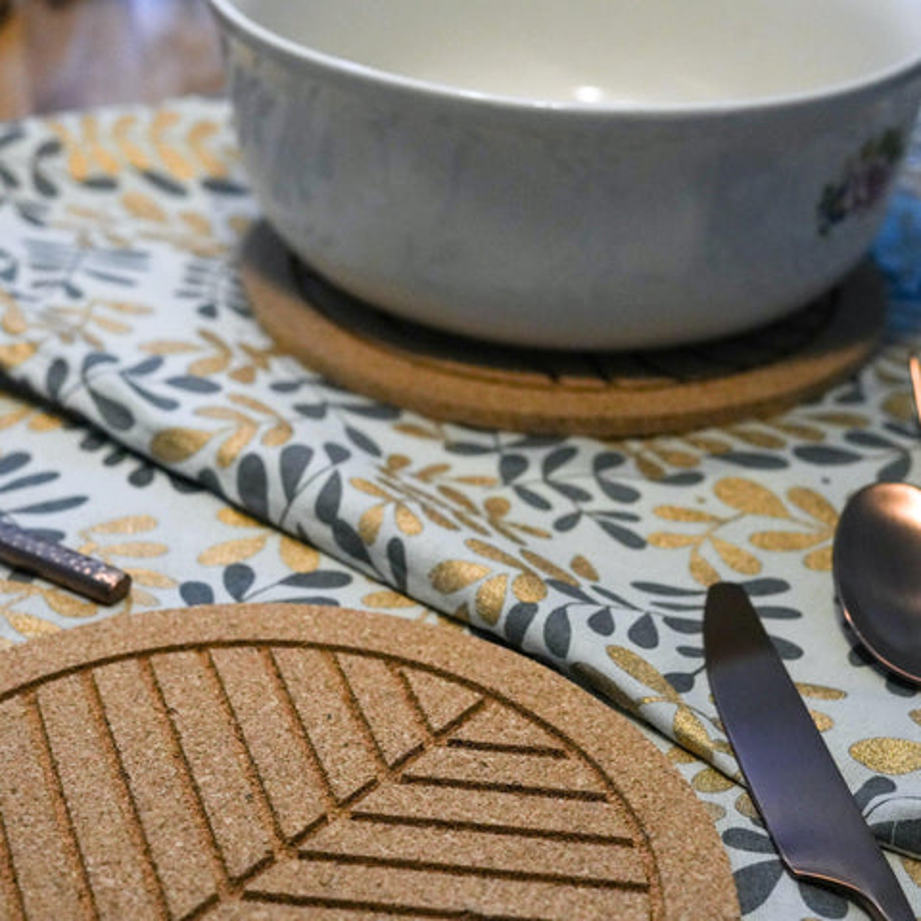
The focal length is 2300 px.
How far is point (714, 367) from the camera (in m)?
0.69
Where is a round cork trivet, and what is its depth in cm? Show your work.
Location: (559, 373)
Opposite edges: (259, 321), (847, 373)
Size in the image = √((847 − 259)² + (373 − 321)²) = 590 px
Real size ≈ 17.5 cm
Depth = focal length × real size ÷ size in the image = 2300 × 17.5 ÷ 590 = 68.2 cm
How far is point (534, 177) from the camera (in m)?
0.62
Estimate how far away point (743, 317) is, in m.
0.67
